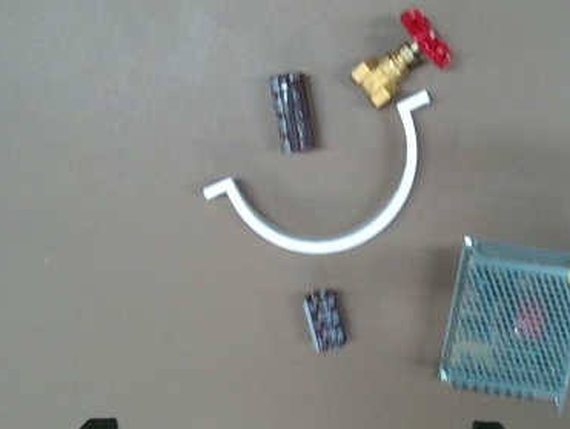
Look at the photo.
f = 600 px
Q1. Are the camera and the capacitor at [292, 114] separated by more than 0.7 m? True or false?
A1. false

Q2. Let me know the depth of the spot at pixel [132, 128]. Tell me briefly.
A2. The camera sees the spot at pixel [132, 128] at a depth of 0.521 m.

Q3. How far does the camera sit from the spot at pixel [480, 186]? Tell me briefly.
A3. Measured from the camera, the spot at pixel [480, 186] is 0.488 m away.

